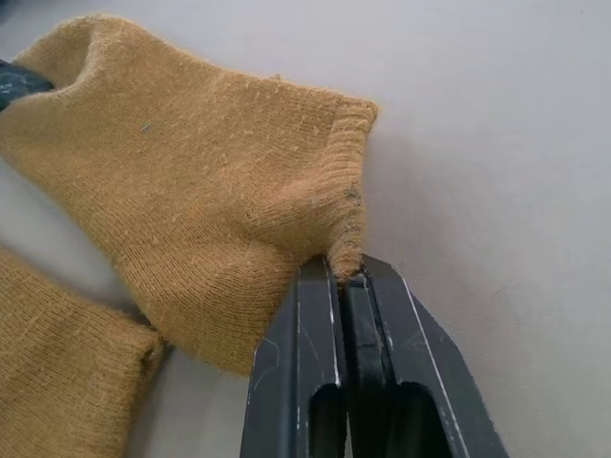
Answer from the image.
Which one is more distant from the lens: point (557, 376) or point (62, 44)?
Point (62, 44)

Find the real distance, not the image one, between point (276, 65) and point (557, 376). Report lengths in cm.
Approx. 14.2 cm

From where this photo was taken, how far away is point (276, 65)? Report lengths in cm.
Approx. 15.6 cm

How far from the camera would you say point (228, 265) is? Report lengths in cm.
Approx. 9.6 cm

Point (112, 392) closer than 18 cm to the lens? Answer yes or no.
Yes

